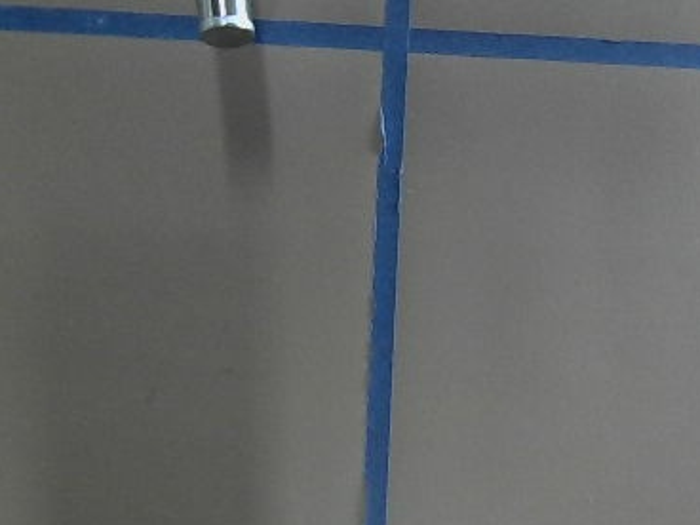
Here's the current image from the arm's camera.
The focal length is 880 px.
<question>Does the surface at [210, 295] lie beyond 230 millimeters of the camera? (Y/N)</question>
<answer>Y.</answer>
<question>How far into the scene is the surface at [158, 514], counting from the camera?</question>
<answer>364 millimeters.</answer>
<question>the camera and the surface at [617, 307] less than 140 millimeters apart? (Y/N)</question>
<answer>N.</answer>
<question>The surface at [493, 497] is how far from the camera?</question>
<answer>354 millimeters.</answer>
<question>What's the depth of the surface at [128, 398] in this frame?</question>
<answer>367 millimeters.</answer>
